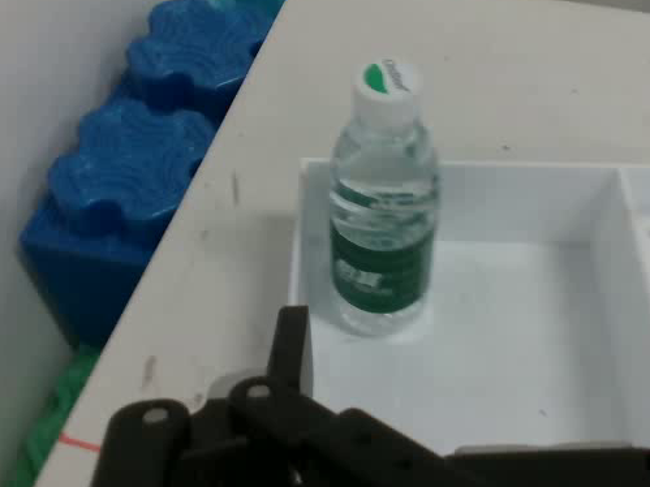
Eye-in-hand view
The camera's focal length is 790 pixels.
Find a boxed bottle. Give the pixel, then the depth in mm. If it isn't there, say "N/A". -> (383, 203), 394 mm
